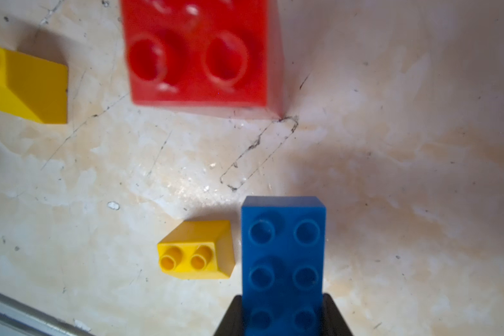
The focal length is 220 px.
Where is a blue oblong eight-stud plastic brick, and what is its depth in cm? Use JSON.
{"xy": [282, 222], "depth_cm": 8.1}
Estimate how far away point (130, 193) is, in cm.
13.9
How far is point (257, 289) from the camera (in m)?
0.080
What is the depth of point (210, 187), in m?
0.135
